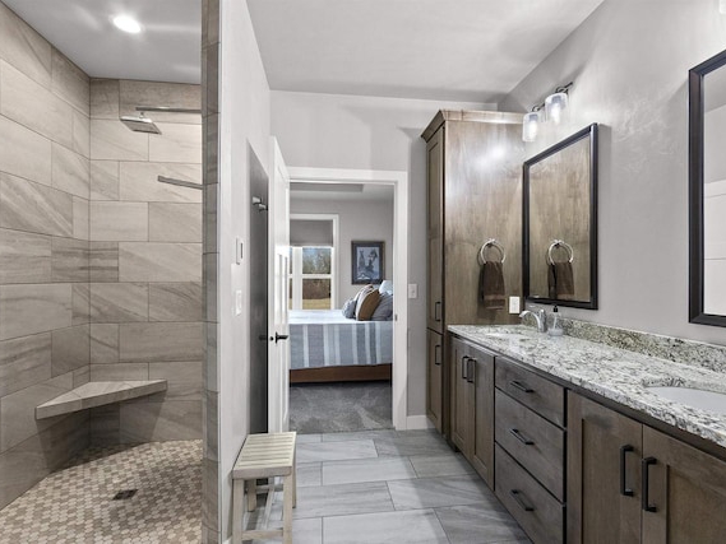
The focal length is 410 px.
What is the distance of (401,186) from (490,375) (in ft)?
5.63

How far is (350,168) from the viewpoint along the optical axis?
10.7 ft

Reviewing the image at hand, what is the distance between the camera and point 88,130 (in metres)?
2.64

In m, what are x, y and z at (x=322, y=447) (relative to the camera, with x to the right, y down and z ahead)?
(-0.29, 1.24, 2.91)

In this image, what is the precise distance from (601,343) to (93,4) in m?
3.02

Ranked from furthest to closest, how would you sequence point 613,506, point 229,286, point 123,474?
point 123,474 → point 229,286 → point 613,506

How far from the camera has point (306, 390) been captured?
4220 mm

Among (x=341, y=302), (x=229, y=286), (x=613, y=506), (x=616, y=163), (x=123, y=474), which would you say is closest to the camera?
(x=613, y=506)

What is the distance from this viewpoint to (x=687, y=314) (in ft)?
5.31

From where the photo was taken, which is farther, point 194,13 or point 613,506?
point 194,13

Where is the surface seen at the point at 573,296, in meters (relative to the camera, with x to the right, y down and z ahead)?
(1.22, 0.14, 2.34)

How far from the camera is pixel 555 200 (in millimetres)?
2512

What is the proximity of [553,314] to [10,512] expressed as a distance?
303 cm

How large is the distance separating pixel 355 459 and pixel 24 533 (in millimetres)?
1687

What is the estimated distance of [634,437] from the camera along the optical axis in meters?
1.15

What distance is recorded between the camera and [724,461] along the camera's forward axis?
2.94 ft

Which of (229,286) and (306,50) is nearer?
(229,286)

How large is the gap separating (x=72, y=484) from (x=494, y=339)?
2432 mm

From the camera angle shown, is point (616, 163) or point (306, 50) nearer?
point (616, 163)

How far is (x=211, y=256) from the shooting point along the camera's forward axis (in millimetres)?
1552

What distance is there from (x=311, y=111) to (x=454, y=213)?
141cm

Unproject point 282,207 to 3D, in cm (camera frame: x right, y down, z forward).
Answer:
(-51, -41, 262)

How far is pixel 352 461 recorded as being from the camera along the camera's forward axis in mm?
2688
